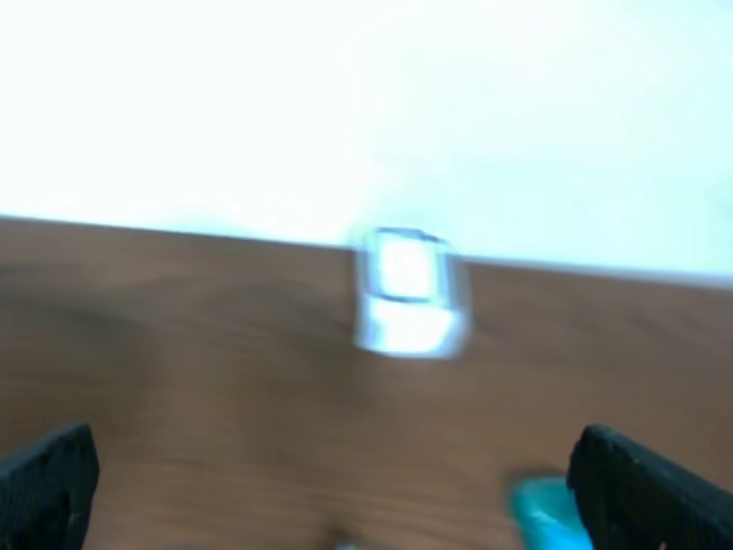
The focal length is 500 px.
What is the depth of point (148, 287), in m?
0.545
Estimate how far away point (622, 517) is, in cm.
7.9
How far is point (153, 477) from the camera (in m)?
0.422
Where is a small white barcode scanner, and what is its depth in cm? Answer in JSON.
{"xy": [413, 284], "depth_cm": 52.1}
